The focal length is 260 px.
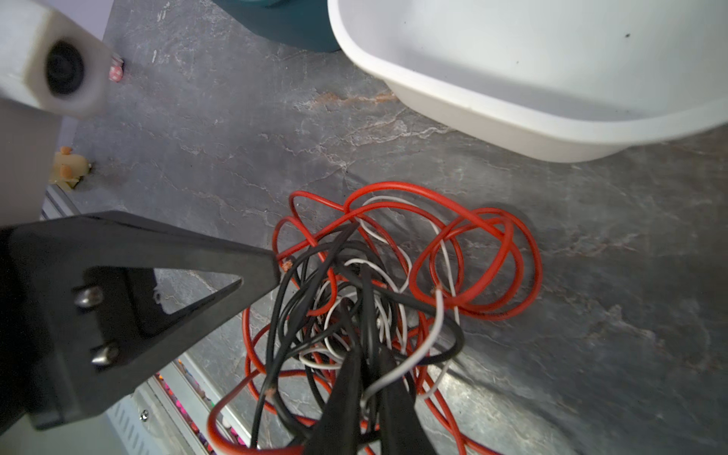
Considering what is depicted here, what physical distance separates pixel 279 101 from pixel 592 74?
210 mm

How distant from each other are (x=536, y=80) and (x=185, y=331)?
203mm

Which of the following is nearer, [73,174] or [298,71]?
[298,71]

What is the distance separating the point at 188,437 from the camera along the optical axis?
0.233 meters

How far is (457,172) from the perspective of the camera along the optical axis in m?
0.153

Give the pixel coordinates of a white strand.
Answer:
[429,338]

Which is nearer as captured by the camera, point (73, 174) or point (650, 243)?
point (650, 243)

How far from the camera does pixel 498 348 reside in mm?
136

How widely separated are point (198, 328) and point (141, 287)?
0.034 meters

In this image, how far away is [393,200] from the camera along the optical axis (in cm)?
16.7

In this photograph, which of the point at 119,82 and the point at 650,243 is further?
the point at 119,82

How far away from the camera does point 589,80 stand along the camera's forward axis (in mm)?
127

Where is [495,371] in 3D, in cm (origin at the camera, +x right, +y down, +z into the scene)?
(6.8, 7.7, 13.6)

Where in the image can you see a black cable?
(368, 307)

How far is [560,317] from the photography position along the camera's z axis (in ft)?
0.415

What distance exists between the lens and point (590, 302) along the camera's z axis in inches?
4.81

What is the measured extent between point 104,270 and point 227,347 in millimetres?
153

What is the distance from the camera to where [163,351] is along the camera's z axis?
0.335 ft

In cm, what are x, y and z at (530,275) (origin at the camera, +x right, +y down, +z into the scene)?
(8.5, 2.8, 13.3)
